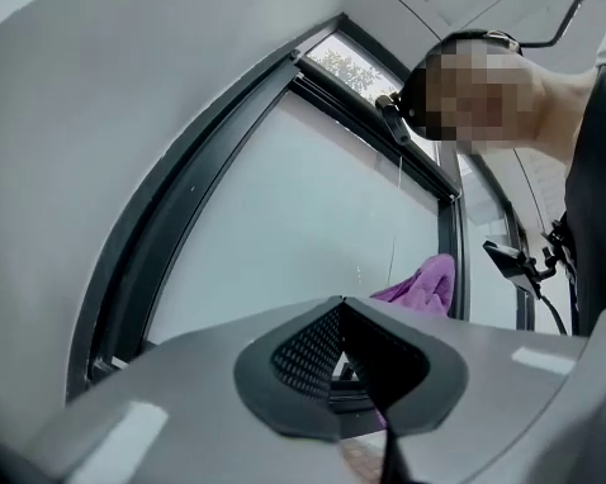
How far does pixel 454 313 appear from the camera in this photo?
520 millimetres

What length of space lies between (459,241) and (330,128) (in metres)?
0.638

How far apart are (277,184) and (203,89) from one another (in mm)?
239

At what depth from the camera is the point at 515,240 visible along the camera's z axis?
126.6 centimetres

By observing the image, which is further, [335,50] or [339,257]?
[335,50]

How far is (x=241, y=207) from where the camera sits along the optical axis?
38.6 cm

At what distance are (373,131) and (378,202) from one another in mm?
226

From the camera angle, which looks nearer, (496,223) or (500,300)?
(500,300)

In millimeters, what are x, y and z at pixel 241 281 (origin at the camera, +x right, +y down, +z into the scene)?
(-116, 76, 370)

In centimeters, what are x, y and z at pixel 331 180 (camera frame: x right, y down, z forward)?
(7.3, -16.3, 48.5)

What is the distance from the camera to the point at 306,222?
44.2cm

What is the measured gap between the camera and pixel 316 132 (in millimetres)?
484

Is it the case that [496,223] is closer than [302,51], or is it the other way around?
[302,51]

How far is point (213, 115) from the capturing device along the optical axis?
11.59 inches

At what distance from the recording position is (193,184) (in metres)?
0.286

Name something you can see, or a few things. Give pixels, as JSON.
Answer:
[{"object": "cloth", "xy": [427, 284]}]

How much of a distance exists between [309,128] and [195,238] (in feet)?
1.307

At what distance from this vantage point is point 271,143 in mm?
428
